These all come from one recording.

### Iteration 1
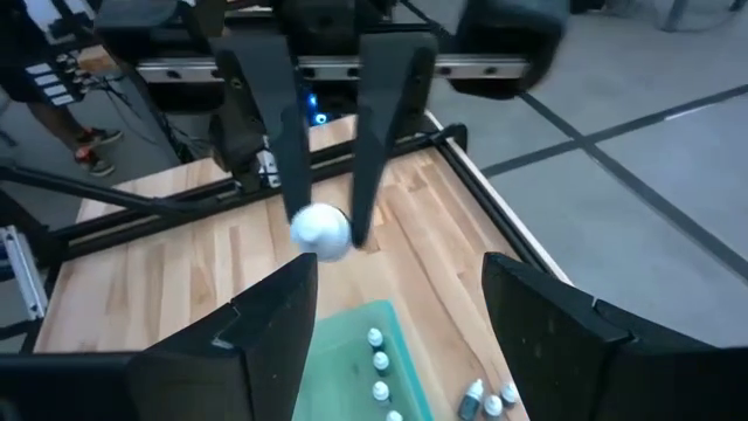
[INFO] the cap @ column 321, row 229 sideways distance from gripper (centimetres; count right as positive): -2.5
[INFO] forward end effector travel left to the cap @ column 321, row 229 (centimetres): 0.6

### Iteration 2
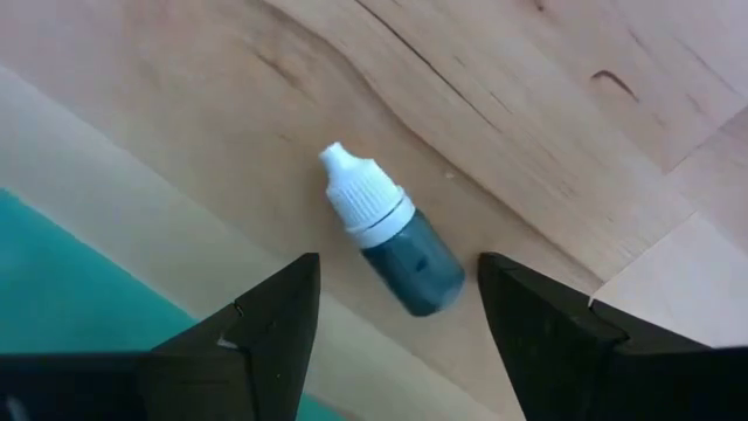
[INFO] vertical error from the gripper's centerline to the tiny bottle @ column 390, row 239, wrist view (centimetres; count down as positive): -1.5
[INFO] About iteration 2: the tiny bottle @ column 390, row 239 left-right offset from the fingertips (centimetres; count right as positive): -0.6
